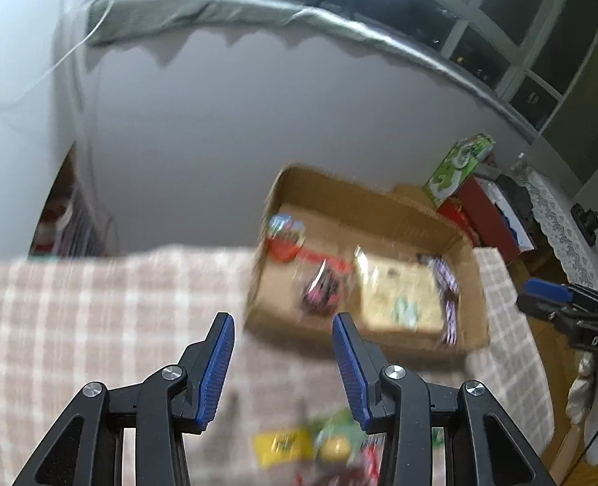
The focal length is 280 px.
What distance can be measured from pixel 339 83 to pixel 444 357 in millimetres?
573

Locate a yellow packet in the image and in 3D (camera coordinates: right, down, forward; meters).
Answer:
(284,444), at (-0.009, 0.161, 0.178)

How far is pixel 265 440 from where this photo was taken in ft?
0.588

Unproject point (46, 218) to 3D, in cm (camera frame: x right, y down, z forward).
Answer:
(-58.2, -6.1, 44.1)

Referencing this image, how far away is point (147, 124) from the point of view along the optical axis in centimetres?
50.6

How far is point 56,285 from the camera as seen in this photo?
18.5 centimetres

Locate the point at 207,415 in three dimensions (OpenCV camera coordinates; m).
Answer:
(-0.026, 0.050, 0.066)

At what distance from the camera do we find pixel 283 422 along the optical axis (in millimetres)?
194

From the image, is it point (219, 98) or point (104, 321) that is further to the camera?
point (219, 98)

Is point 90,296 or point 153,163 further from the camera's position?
point 153,163

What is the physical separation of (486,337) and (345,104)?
57.5 centimetres

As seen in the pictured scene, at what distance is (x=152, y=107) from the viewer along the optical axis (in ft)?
1.573

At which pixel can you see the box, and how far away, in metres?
(334, 183), 0.301 metres

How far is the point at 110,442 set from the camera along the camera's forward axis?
4.8 cm

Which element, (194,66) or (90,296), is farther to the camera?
(194,66)

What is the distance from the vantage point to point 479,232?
0.753 metres

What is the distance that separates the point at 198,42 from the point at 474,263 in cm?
58.1

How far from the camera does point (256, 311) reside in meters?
0.193

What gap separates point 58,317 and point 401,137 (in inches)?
33.19
